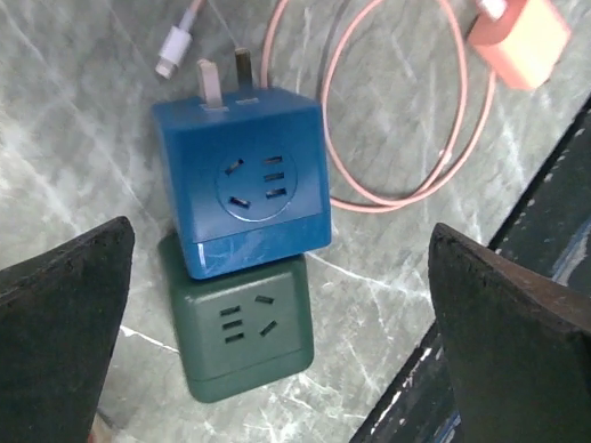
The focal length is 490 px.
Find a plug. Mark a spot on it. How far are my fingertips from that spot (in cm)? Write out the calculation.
Where the fingertips would meet: pixel (280, 230), depth ≈ 14.9 cm
Plug: pixel (518, 40), depth ≈ 25.4 cm
Forward = object depth - fingertip depth = 25.4 - 14.9 = 10.5 cm
Right of the fingertips ≈ 11.9 cm
Down from the fingertips ≈ -8.6 cm
Straight-line distance = sqrt(forward^2 + right^2 + down^2) = sqrt(10.5^2 + 11.9^2 + (-8.6)^2) = 18.1 cm
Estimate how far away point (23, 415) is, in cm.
9.0
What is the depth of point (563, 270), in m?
0.358
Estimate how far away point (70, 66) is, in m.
0.201
